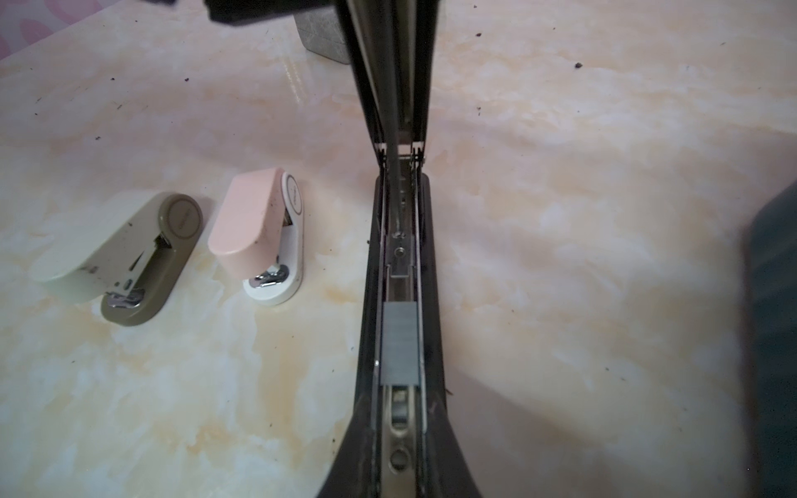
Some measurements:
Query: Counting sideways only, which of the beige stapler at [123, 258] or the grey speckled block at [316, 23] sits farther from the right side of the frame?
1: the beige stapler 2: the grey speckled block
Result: 1
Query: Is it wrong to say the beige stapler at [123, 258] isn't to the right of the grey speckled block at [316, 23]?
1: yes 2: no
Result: 2
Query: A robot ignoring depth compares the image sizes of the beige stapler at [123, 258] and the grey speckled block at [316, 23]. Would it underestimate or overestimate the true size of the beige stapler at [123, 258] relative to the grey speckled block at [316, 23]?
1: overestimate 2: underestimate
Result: 1
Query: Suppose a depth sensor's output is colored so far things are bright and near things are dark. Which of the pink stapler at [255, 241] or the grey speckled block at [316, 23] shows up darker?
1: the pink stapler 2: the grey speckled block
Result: 1
